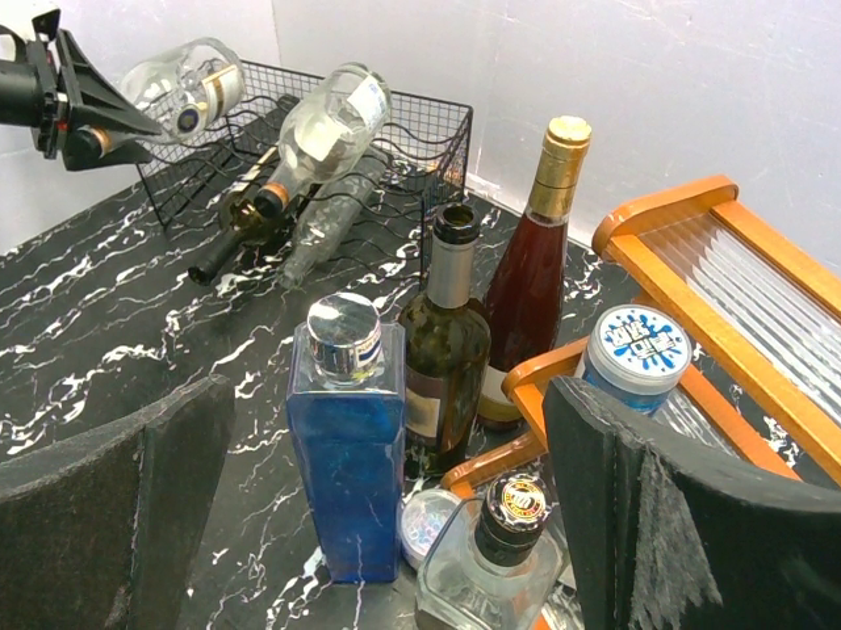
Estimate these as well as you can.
Which way the blue square bottle near (347, 355) moves to reach the reddish wine bottle near (524, 288), left or right in the image: right.
Side of the gripper the dark green wine bottle near (444, 322) is on (as seen in the image): right
the depth move for the dark green wine bottle near (444, 322) to reach the blue square bottle near (347, 355), relative to the camera, is closer
Pushing the blue square bottle near (347, 355) to the reddish wine bottle near (524, 288) moves it, in depth from the camera, farther
